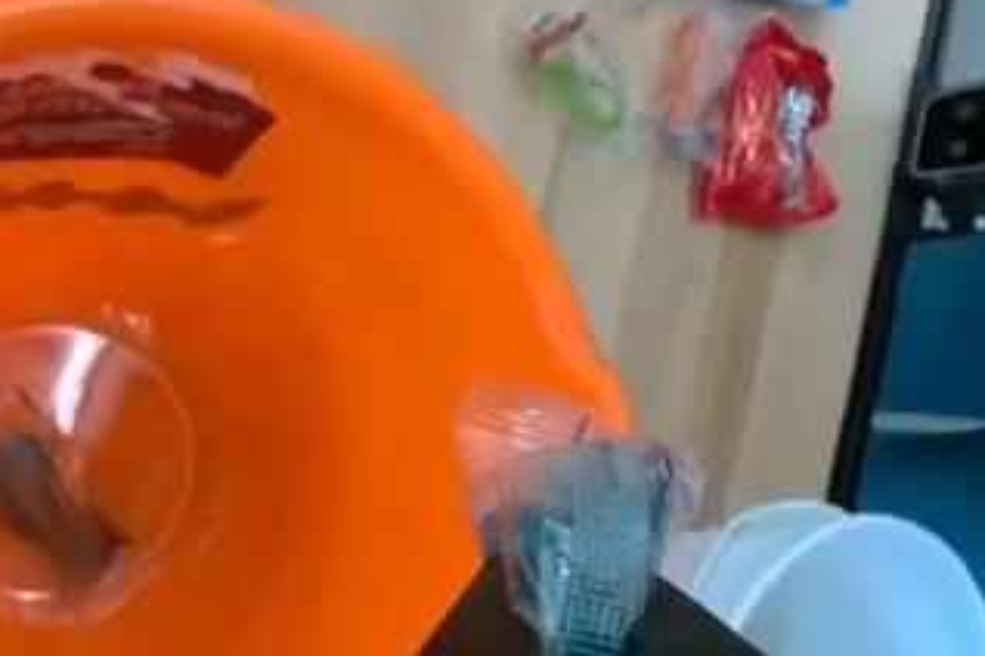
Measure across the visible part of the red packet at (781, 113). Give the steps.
Real size: about 7.8 cm
Endpoints: (762, 228), (794, 36)
Apparent size = sqrt((794 - 762)^2 + (228 - 36)^2) = 195 px
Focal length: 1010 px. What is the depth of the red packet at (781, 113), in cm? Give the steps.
Depth = focal length * real size / apparent size = 1010 * 7.8 / 195 = 40.4 cm
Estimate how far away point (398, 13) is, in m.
0.330
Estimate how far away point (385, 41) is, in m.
0.328
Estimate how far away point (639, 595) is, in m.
0.091
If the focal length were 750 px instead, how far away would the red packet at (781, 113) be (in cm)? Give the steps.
Depth = focal length * real size / apparent size = 750 * 7.8 / 195 = 30.0 cm
